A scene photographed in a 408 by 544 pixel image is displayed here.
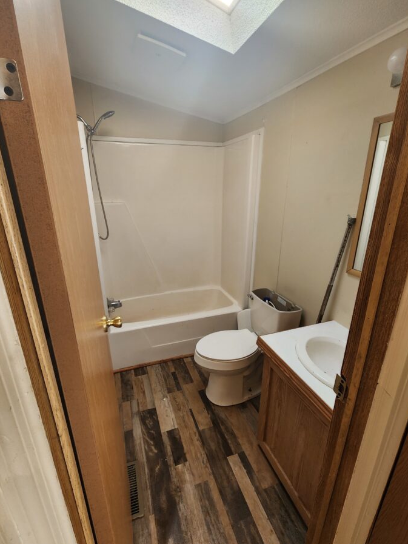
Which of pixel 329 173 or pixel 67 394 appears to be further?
pixel 329 173

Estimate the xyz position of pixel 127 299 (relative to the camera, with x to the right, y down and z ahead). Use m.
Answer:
(-0.86, 0.30, 2.69)

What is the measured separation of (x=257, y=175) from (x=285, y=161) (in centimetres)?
34

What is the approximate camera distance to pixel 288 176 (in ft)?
5.47

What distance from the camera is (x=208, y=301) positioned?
9.48 feet

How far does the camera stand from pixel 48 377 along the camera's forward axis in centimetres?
39

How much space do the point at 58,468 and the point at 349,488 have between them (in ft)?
2.30

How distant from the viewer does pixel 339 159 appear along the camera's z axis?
1310mm

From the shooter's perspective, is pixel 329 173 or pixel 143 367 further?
pixel 143 367

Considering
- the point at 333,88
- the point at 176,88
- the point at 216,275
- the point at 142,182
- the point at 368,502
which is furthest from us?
the point at 216,275

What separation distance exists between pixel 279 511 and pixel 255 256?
1.64 meters

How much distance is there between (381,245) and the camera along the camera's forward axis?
50 centimetres

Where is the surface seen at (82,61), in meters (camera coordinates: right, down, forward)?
(-0.89, -1.54, 1.76)

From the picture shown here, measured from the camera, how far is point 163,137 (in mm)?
2371

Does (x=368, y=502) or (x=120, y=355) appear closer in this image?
(x=368, y=502)

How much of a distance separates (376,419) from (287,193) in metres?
1.47

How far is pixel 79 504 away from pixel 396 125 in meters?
0.95

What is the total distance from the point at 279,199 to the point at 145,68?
4.41 ft

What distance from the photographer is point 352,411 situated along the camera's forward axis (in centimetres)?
61

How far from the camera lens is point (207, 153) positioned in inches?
99.0

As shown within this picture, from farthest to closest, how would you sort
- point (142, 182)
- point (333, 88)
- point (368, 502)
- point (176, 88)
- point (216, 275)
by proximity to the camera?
point (216, 275) > point (142, 182) > point (176, 88) > point (333, 88) > point (368, 502)

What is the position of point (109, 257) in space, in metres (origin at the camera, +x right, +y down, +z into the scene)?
(-0.99, -0.15, 2.52)

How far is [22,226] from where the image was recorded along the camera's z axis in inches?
14.3
